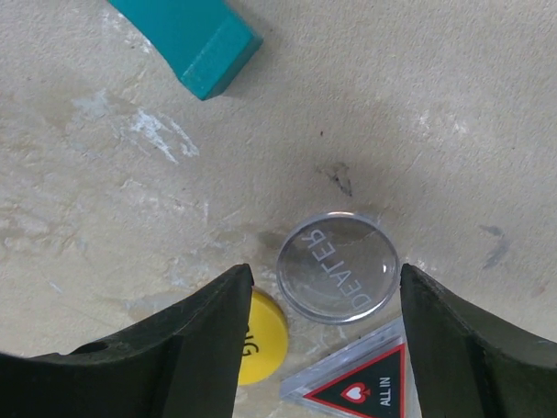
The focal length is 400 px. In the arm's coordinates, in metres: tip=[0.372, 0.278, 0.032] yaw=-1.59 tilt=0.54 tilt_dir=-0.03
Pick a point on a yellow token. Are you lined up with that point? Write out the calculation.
Yellow token: pixel (265, 348)
Where the gripper would land: (323, 277)
Error right in the image ≈ -0.025 m
Error up in the image ≈ -0.033 m
Image right, in the arm's axes = (cos(yaw), sin(yaw)) = (cos(-1.59), sin(-1.59)) = (-0.019, -1.000)
Image up, in the arm's axes = (-sin(yaw), cos(yaw)) = (1.000, -0.019)
Move = error right × image right + error up × image up = -0.025 × (-0.019, -1.000) + (-0.033) × (1.000, -0.019) = (-0.033, 0.026) m
Goal = tip + move = (0.372, 0.278) + (-0.033, 0.026) = (0.339, 0.304) m
Length of the move = √((-0.033)² + 0.026²) = 0.042 m
Lined up (within 0.02 m)? 0.042 ≥ 0.02, so no
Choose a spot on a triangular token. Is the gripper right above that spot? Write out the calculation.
Triangular token: pixel (354, 386)
Where the gripper would land: (323, 277)
Error right in the image ≈ 0.014 m
Error up in the image ≈ -0.052 m
Image right, in the arm's axes = (cos(yaw), sin(yaw)) = (cos(-1.59), sin(-1.59)) = (-0.019, -1.000)
Image up, in the arm's axes = (-sin(yaw), cos(yaw)) = (1.000, -0.019)
Move = error right × image right + error up × image up = 0.014 × (-0.019, -1.000) + (-0.052) × (1.000, -0.019) = (-0.052, -0.013) m
Goal = tip + move = (0.372, 0.278) + (-0.052, -0.013) = (0.320, 0.265) m
Length of the move = √((-0.052)² + (-0.013)²) = 0.054 m
Lined up (within 0.02 m)? 0.054 ≥ 0.02, so no
